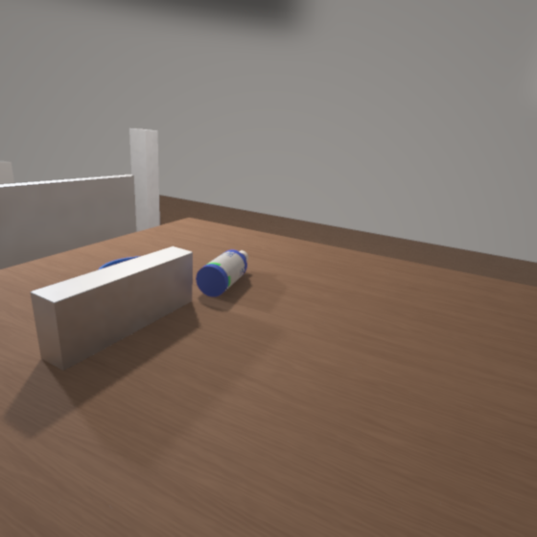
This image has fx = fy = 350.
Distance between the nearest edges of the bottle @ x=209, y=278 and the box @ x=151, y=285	3.1 cm
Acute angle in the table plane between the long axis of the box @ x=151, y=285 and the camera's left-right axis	62 degrees
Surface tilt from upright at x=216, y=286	0 degrees
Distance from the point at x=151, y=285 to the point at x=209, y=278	14.1 cm
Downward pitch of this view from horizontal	21 degrees
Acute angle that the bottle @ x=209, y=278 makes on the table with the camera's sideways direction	73 degrees
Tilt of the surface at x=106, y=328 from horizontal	90 degrees
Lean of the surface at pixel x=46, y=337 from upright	0 degrees
